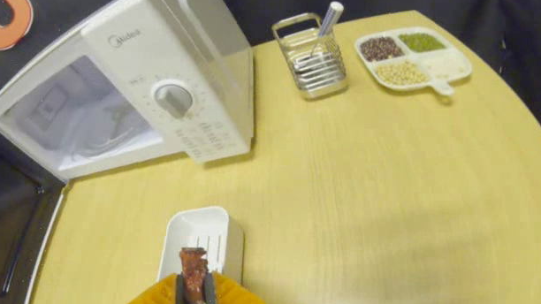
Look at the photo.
How much more distant from the viewpoint is the surface at 150,181 than the microwave @ 154,79?
1: 0.50 m
2: 0.14 m
3: 0.97 m
4: 0.26 m
2
The surface at 276,216 is how far from the camera?
1: 0.10 m
2: 0.17 m
3: 0.06 m
4: 0.30 m
4
Work out how far the small white dish @ 199,239 is from the camera's viewpoint.
1: 0.07 m
2: 0.18 m
3: 0.11 m
4: 0.27 m
4
